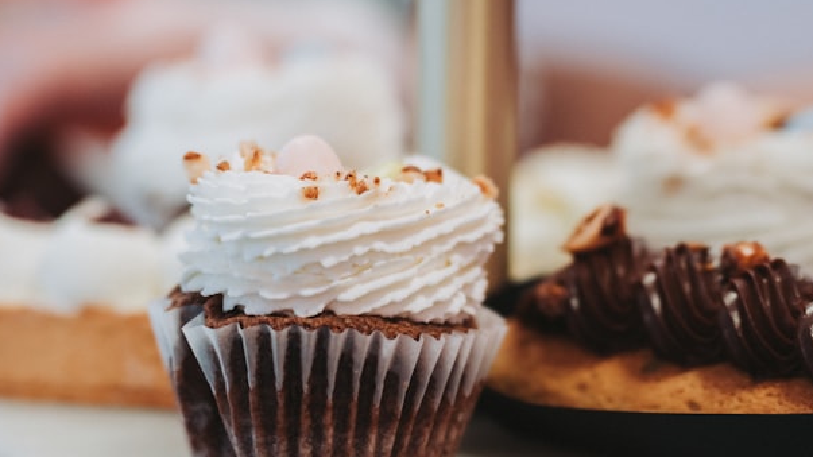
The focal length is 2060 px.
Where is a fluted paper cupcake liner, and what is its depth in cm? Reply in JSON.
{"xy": [330, 405], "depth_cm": 42.7}
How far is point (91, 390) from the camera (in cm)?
52.3
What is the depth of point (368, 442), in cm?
43.0
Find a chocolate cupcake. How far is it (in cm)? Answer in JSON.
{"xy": [330, 321], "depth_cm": 42.0}
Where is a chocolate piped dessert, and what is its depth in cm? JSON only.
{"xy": [779, 324], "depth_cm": 42.8}
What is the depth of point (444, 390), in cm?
43.6
